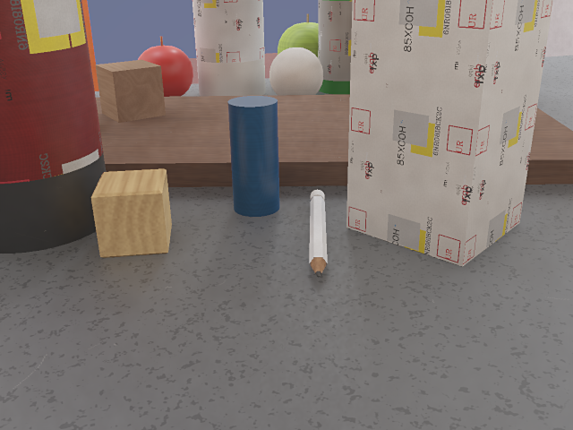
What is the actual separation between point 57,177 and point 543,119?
0.382m

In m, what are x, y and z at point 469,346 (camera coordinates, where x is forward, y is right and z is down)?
(0.244, 0.074, 0.053)

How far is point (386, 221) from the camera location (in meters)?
0.328

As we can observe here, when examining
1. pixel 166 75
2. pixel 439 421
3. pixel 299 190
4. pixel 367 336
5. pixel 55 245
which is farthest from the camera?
pixel 166 75

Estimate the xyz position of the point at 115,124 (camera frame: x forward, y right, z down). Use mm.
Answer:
(504, -142, -75)

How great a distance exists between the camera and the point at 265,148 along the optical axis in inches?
13.85

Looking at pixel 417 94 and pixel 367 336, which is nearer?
pixel 367 336

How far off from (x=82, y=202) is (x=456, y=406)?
0.745 feet

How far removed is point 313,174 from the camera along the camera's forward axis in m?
0.411

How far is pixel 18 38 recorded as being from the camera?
0.290 m

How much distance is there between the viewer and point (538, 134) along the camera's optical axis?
458 millimetres

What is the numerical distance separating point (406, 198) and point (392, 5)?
95mm

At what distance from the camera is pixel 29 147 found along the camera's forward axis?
309mm

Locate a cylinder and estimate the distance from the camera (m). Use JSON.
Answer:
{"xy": [254, 155], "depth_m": 0.352}

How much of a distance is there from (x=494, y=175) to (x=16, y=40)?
0.243 metres

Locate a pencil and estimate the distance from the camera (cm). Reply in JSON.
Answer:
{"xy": [318, 233], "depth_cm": 32.5}

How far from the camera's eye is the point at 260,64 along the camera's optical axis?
66.6 centimetres

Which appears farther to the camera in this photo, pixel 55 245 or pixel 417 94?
pixel 55 245

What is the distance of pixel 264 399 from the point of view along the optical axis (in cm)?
21.7
